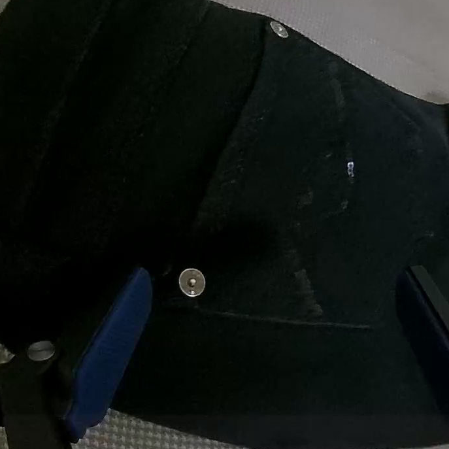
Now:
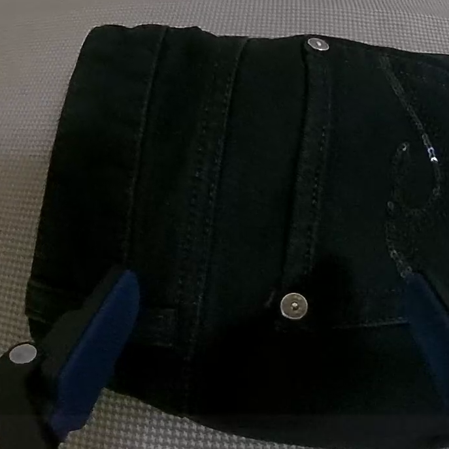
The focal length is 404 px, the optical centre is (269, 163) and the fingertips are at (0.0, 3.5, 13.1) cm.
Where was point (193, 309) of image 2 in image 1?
[89, 261]
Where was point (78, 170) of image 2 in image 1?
[3, 74]
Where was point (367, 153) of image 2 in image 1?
[293, 149]
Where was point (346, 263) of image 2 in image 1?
[245, 251]
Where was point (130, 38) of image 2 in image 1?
out of view
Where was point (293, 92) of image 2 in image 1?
[242, 67]
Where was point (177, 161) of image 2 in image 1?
[106, 99]
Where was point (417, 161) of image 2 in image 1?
[336, 171]
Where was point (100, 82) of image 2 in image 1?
out of view
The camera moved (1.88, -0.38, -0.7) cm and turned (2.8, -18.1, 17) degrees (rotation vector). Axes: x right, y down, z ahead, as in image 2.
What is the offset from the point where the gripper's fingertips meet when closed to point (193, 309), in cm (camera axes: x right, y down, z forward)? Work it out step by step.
Match in image 1: (89, 261)
Lens distortion: too large to triangulate
Estimated depth ≈ 13.0 cm
Right of the camera ≈ -2.6 cm
Down from the camera ≈ 5.0 cm
From the fingertips = (right, down, depth) − fingertips = (-2.6, 5.0, 13.0) − (0.0, 3.5, 13.1) = (-2.6, 1.5, -0.1) cm
Between the fingers? maybe
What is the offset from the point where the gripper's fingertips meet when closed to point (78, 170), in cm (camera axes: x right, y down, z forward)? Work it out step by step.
Match in image 1: (3, 74)
Lens distortion: too large to triangulate
Estimated depth ≈ 13.8 cm
Right of the camera ≈ -7.1 cm
Down from the camera ≈ 0.3 cm
From the fingertips = (right, down, depth) − fingertips = (-7.1, 0.3, 13.8) − (0.0, 3.5, 13.1) = (-7.1, -3.2, 0.7) cm
Between the fingers? no
